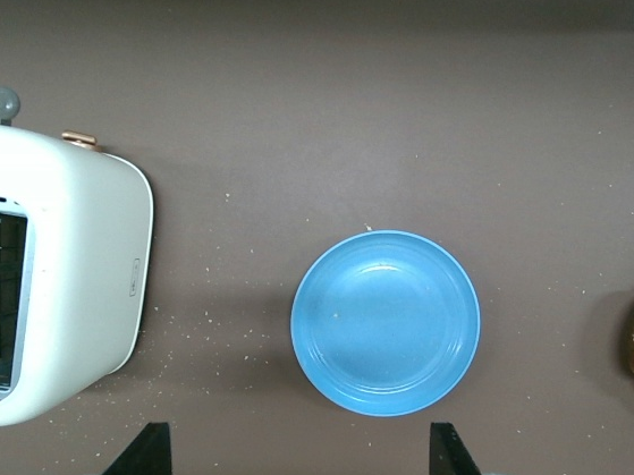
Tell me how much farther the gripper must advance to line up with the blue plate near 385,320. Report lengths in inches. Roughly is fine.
12
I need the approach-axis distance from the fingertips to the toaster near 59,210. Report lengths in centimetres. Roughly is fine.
15
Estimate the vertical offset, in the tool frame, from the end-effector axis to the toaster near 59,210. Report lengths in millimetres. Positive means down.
-89
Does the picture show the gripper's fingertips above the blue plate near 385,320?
no
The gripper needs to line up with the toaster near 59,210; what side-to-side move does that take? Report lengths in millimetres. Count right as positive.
-181
